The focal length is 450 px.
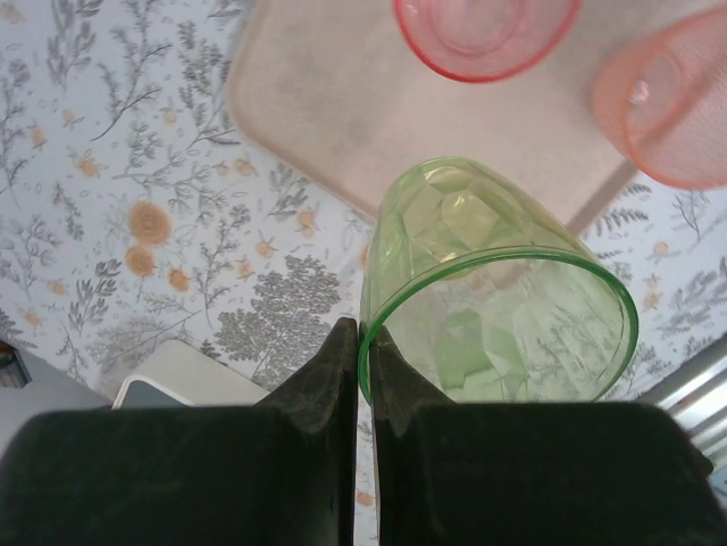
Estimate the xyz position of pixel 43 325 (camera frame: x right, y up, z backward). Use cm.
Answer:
(-33.1, -5.5, -46.3)

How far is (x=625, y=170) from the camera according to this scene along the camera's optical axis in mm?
298

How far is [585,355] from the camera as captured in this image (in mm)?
155

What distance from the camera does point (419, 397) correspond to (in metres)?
0.08

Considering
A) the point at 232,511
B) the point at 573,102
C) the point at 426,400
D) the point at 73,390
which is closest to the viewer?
the point at 232,511

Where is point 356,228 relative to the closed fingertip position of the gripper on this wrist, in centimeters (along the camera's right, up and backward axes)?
(-0.4, 5.5, -20.5)

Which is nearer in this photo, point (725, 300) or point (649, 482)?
point (649, 482)

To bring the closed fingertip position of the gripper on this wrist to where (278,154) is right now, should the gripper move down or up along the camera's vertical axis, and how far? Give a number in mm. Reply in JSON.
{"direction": "up", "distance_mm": 109}

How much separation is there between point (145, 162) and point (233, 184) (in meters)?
0.08

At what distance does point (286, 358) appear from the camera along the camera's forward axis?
42.3 cm

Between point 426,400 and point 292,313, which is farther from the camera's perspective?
point 292,313

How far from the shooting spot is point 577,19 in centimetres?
26.8

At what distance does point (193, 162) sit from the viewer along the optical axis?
0.35m

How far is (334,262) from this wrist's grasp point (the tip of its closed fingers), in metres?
0.23

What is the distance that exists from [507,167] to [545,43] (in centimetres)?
7.9

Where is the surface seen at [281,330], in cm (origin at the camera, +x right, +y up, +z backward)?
(-7.2, -5.2, -41.0)

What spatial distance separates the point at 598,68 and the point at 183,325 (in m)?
0.40

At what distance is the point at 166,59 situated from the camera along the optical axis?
0.32m

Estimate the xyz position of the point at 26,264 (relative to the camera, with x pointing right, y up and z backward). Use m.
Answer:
(-0.325, 0.009, -0.431)

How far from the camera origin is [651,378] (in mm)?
365

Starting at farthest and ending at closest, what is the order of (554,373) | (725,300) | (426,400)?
1. (725,300)
2. (554,373)
3. (426,400)

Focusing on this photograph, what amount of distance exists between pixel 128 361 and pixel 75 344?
6.1 centimetres

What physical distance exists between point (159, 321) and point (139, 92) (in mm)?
208

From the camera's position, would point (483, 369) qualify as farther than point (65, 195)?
No

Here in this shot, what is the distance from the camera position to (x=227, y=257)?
387 millimetres

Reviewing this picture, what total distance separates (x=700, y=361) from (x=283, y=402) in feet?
1.30

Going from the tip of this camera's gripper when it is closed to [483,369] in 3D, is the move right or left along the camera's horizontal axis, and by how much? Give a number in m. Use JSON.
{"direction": "right", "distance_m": 0.047}
